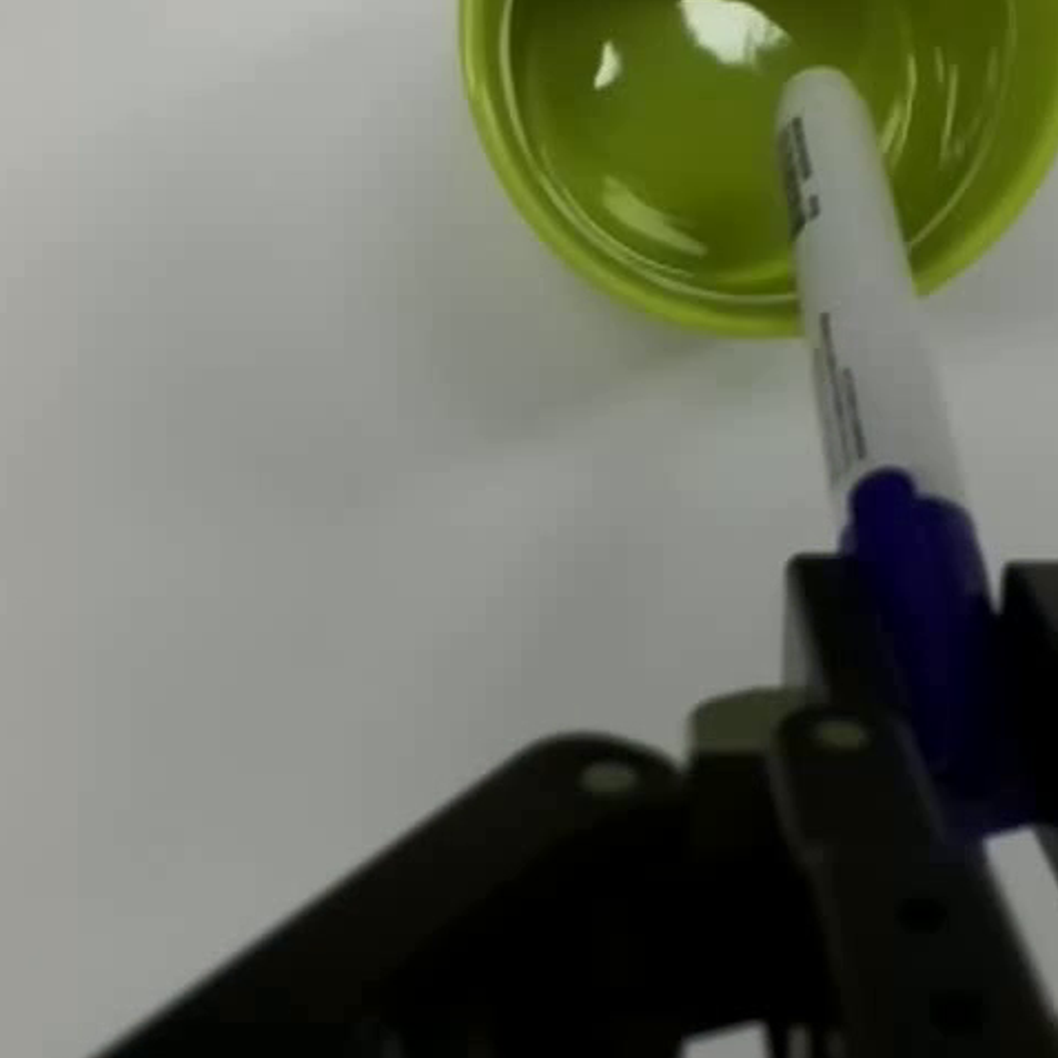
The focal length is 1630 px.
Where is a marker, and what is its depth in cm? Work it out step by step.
Pixel: (877, 387)
Endpoints: (824, 448), (945, 419)
Apparent size = √((945 − 824)² + (448 − 419)²) = 124 px
Real size ≈ 1.5 cm
Distance = focal length × real size / apparent size = 1630 × 1.5 / 124 = 19.7 cm
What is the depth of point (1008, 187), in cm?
24.8
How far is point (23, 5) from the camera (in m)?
0.31
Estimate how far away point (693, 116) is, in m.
0.31
